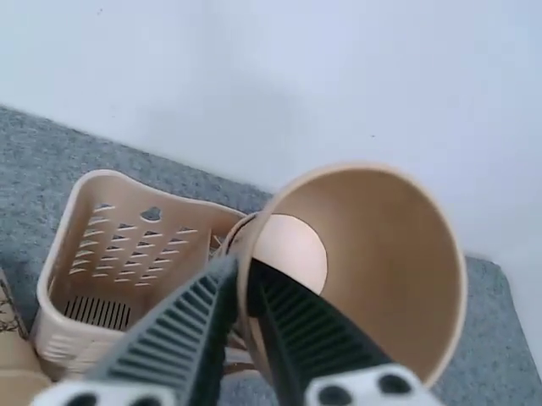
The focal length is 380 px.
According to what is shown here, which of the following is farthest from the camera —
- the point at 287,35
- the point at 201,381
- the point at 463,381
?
the point at 463,381

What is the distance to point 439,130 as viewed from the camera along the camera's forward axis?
401 mm

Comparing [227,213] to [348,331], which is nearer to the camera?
[348,331]

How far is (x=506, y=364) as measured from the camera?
543 millimetres

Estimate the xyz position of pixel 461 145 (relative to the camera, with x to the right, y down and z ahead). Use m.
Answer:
(0.211, -0.064, 0.422)

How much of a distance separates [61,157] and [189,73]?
0.141 meters

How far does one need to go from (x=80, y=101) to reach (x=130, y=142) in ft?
0.200

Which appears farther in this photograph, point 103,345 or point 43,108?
point 43,108

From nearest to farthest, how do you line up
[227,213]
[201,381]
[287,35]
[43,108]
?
[201,381] → [227,213] → [287,35] → [43,108]

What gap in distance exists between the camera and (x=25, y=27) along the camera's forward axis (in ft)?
0.940

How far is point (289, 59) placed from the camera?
0.321 m

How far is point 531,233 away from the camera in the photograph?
0.590 m

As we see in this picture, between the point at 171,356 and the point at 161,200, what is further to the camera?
the point at 161,200

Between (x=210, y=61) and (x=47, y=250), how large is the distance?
0.663 feet

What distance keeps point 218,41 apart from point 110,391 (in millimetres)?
283

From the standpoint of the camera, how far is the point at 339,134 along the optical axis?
39.7 cm

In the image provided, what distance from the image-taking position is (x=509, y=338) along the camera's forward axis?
0.576 meters

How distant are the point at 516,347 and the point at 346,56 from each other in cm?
52.5

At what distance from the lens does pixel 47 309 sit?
147mm

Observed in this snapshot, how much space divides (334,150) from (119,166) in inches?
8.80

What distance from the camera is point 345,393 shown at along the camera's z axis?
0.073 meters

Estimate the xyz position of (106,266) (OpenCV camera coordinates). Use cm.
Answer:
(-11.5, 4.5, 27.2)

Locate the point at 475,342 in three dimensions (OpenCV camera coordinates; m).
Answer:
(0.285, 0.192, 0.529)
